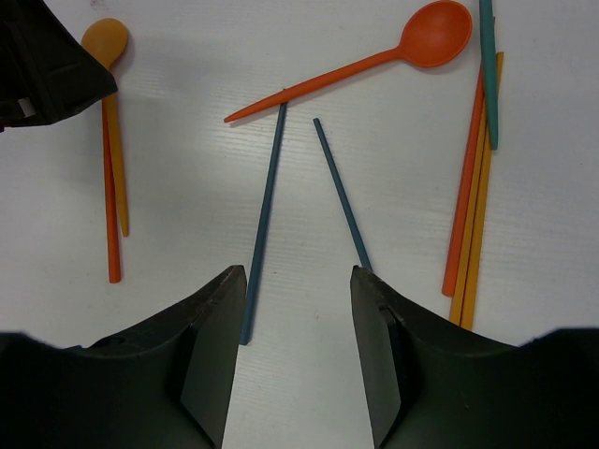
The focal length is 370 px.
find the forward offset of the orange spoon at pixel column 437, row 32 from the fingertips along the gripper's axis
Around 16.3 cm.
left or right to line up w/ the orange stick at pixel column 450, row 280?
Right.
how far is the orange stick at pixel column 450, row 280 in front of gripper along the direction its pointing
Around 4.8 cm.
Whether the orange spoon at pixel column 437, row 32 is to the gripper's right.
Yes.
